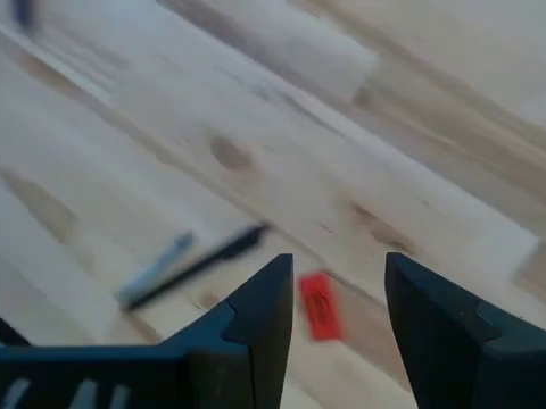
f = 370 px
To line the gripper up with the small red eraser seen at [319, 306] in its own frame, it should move 0.3 cm to the left and 10.2 cm down.
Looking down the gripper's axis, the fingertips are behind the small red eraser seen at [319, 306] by 12.2 cm.
